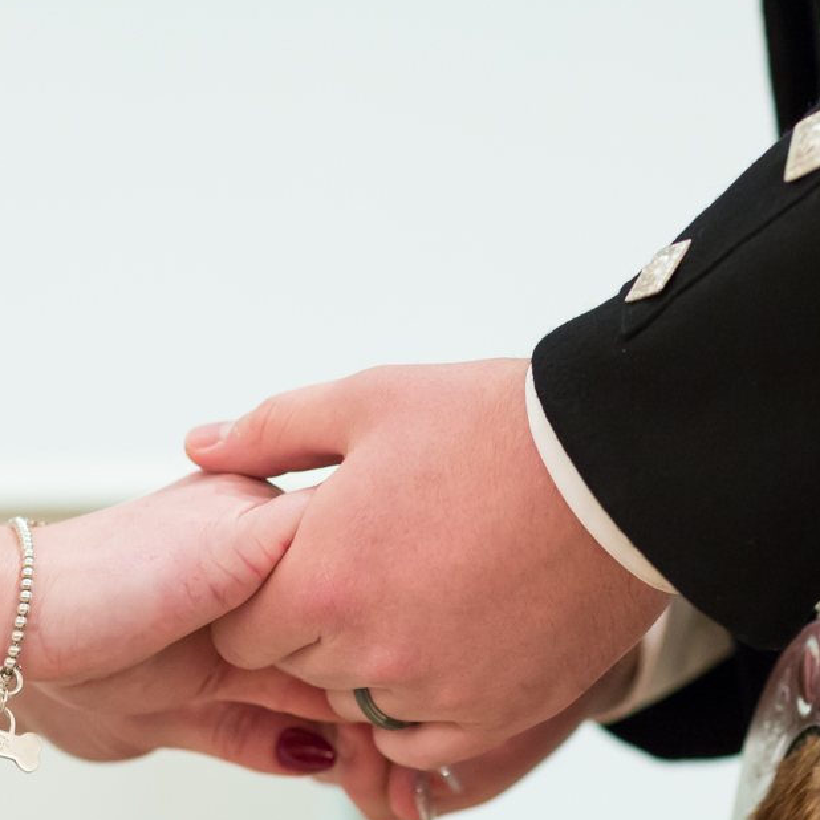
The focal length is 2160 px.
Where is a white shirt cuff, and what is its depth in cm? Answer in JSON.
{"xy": [587, 498], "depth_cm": 72.4}
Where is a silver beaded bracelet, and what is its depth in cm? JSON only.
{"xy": [3, 682], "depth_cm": 84.6}
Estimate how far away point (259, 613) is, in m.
0.857
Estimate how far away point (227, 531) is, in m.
0.850
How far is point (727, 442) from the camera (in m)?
0.688
